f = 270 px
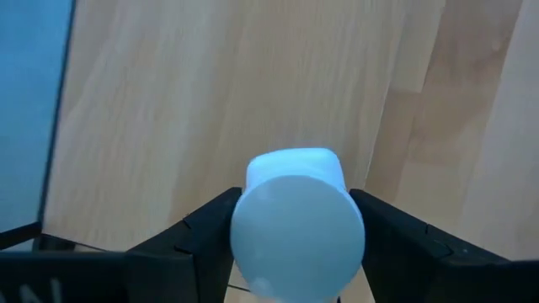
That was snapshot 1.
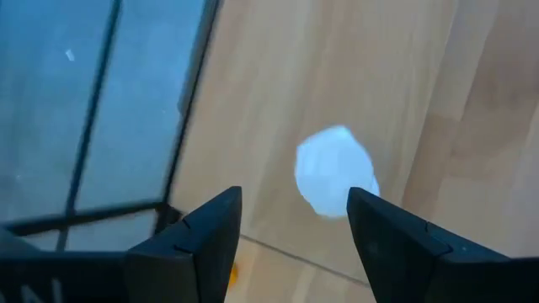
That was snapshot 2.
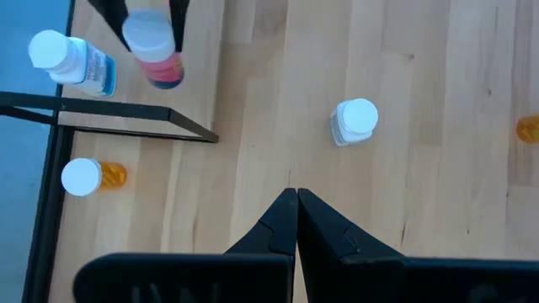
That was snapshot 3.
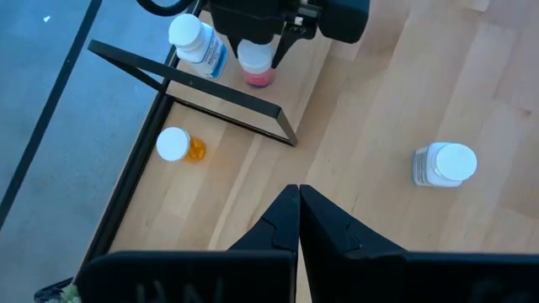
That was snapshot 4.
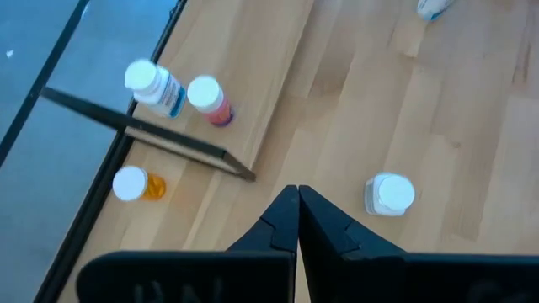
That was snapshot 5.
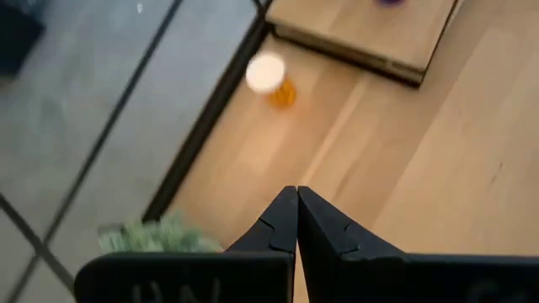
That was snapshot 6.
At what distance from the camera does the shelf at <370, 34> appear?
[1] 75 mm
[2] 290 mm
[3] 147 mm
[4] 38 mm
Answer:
[2] 290 mm
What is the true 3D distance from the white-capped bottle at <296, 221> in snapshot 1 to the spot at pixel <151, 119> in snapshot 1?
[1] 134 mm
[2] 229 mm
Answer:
[1] 134 mm
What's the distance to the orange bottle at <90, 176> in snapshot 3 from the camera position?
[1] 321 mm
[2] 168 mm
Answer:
[1] 321 mm
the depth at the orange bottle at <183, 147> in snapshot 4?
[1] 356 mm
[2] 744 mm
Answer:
[1] 356 mm
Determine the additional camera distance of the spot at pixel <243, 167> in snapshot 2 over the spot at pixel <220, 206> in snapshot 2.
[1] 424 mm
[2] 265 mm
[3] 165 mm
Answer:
[3] 165 mm
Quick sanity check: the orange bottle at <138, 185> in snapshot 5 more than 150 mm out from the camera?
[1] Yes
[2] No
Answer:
[1] Yes
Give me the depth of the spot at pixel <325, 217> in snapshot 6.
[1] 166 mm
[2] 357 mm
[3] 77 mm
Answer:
[3] 77 mm
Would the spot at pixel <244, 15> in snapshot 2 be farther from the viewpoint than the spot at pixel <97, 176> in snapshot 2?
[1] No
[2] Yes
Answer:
[1] No
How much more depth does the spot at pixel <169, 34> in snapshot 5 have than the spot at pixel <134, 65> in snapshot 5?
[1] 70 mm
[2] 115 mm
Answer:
[2] 115 mm
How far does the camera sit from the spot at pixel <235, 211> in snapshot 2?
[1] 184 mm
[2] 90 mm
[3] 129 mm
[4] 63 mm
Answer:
[2] 90 mm
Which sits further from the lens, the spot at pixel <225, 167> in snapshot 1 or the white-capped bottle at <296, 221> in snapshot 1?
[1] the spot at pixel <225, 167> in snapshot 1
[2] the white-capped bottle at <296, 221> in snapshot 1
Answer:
[1] the spot at pixel <225, 167> in snapshot 1
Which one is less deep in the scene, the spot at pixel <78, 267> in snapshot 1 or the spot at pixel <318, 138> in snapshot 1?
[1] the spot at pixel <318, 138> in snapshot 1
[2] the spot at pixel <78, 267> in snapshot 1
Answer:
[2] the spot at pixel <78, 267> in snapshot 1
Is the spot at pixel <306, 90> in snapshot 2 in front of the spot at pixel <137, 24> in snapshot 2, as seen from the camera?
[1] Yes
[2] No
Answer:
[1] Yes
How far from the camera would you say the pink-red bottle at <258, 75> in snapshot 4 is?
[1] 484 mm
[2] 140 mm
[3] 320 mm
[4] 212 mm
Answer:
[3] 320 mm
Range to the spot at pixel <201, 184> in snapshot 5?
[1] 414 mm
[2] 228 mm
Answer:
[1] 414 mm
